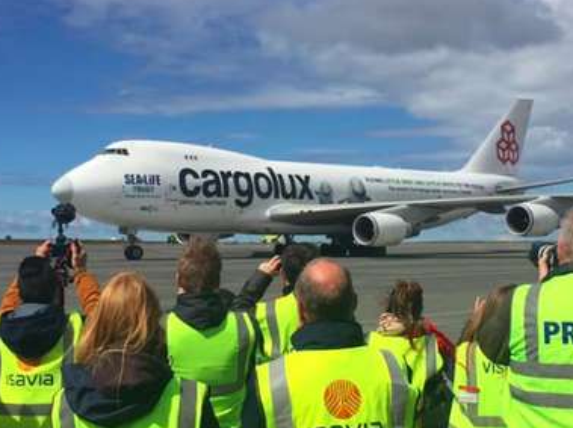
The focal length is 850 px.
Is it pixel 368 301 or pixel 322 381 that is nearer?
pixel 322 381

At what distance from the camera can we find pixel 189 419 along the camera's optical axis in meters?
2.54

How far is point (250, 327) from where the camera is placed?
390 centimetres

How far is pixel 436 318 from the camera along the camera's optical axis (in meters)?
13.0

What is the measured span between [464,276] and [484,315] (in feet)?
66.3

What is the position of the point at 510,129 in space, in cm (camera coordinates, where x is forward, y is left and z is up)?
(4582, -1203, 456)

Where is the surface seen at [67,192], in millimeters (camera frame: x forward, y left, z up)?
(27545, 7174, 691)

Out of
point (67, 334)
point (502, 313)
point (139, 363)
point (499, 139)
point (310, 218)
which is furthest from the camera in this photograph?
point (499, 139)

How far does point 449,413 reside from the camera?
375 centimetres

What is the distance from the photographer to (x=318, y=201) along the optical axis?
34.1 m

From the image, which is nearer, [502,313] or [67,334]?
[502,313]

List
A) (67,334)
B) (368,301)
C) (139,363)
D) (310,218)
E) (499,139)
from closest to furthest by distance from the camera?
(139,363) → (67,334) → (368,301) → (310,218) → (499,139)

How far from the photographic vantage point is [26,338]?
11.6 feet

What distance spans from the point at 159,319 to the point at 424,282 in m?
18.3

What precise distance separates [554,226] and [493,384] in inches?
1245

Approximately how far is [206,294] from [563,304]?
1606 mm

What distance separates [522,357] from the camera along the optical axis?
9.82 feet

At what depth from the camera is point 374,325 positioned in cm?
1207

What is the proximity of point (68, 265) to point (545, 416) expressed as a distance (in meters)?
2.73

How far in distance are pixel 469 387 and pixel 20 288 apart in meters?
2.03

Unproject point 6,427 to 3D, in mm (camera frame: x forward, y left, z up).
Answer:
(3624, 1204, -918)

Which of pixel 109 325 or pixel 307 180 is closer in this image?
pixel 109 325

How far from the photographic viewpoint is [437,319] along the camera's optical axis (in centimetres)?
1285
